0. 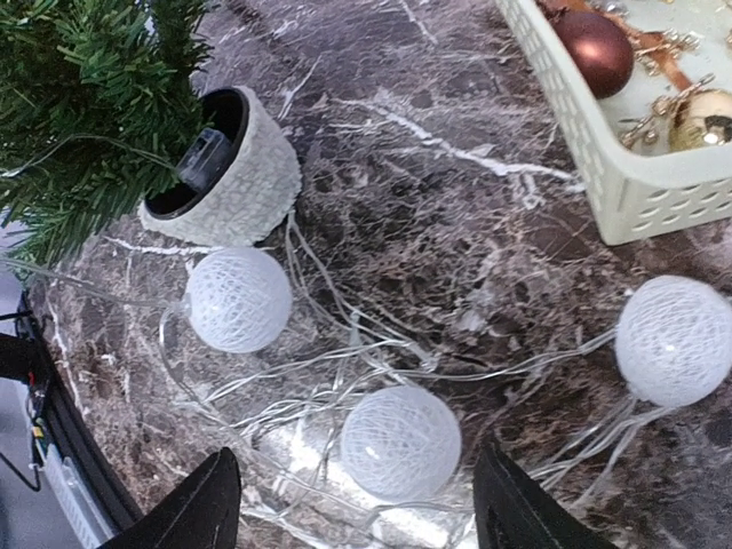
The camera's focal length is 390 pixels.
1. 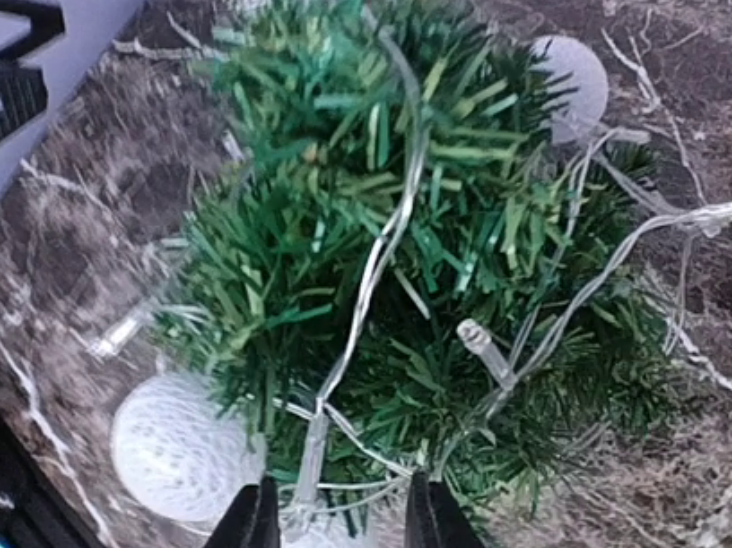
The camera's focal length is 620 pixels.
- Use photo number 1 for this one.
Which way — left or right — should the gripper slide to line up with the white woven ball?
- Left.
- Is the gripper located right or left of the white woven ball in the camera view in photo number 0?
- Left.
